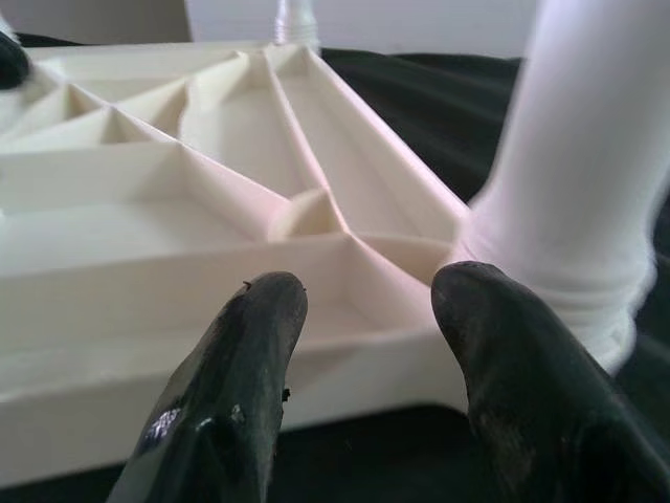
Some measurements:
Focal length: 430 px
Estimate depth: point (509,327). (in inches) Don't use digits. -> three inches
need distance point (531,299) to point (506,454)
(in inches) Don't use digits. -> one inch
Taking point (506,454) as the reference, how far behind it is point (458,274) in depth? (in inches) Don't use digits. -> one inch
